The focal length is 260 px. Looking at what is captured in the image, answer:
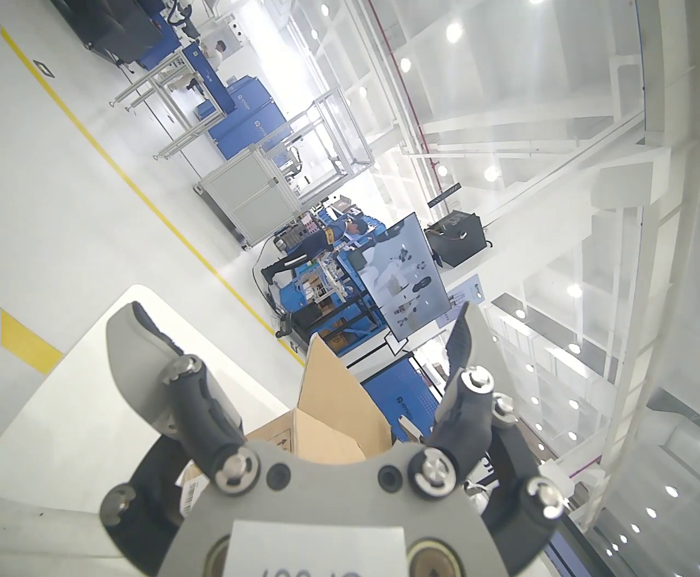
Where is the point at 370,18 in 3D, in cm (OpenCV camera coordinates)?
(68.3, -851.8, 787.0)

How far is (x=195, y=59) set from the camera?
6.800 feet

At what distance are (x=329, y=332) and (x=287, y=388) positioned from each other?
4.132 feet

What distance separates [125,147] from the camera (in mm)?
1884

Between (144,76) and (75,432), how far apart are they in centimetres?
315.6

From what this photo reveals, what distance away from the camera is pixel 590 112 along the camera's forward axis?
15.272 ft

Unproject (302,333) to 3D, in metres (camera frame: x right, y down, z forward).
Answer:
(-0.533, 0.508, 2.897)

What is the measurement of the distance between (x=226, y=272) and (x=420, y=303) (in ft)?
6.78

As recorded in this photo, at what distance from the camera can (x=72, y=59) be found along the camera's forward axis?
1755 mm

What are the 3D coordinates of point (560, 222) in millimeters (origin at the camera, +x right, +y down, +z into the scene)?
(2961, -933, 3720)

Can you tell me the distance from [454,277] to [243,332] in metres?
2.84

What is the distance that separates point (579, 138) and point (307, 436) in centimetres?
755.4

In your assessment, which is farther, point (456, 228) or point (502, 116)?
point (502, 116)

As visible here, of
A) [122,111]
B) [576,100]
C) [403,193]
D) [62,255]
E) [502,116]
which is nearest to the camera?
[62,255]

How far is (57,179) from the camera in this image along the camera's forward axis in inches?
42.33

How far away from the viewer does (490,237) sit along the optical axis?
3798 mm

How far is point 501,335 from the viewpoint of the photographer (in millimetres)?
8618

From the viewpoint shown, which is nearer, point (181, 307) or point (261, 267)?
point (181, 307)

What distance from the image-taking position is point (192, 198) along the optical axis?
2.62 m

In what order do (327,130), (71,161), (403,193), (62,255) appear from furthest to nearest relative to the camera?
(403,193)
(327,130)
(71,161)
(62,255)

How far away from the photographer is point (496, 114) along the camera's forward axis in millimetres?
6462

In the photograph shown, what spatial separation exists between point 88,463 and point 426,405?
3514mm

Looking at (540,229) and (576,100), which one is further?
(576,100)
